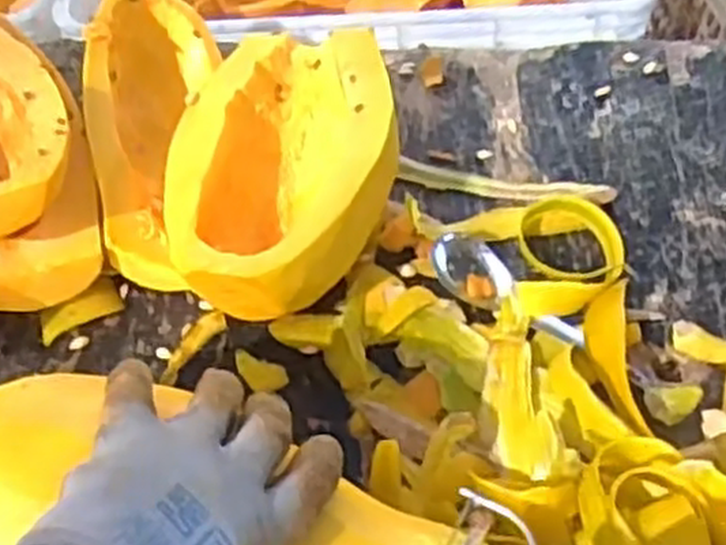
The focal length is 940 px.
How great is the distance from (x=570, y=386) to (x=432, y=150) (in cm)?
21.3

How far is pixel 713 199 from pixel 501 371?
20.0cm

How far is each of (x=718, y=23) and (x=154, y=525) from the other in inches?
27.34

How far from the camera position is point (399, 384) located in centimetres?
55.4

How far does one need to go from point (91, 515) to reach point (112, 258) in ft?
0.82

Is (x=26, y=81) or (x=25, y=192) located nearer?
(x=25, y=192)

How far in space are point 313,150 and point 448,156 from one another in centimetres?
9.9

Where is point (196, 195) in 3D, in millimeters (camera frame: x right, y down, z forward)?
(-99, -46, 557)

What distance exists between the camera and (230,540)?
1.155ft

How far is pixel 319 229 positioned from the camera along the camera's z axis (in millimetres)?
527

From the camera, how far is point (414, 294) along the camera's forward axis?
1.918 feet

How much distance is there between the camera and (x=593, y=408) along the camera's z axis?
1.668ft

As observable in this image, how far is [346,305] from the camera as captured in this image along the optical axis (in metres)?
0.58

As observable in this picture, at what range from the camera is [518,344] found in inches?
21.78

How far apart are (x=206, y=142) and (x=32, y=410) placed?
229 mm

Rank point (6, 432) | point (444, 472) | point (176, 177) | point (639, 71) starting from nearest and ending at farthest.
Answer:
point (6, 432), point (444, 472), point (176, 177), point (639, 71)

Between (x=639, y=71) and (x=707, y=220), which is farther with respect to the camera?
(x=639, y=71)

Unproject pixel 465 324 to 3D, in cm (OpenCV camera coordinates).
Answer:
(6.1, 3.1, 56.9)

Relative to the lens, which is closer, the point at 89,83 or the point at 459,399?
the point at 459,399

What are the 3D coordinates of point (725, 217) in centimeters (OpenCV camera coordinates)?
(23.1, -3.5, 61.6)

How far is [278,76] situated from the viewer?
2.100ft

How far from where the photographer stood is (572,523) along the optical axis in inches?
18.64

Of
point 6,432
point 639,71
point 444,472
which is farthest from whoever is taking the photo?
point 639,71
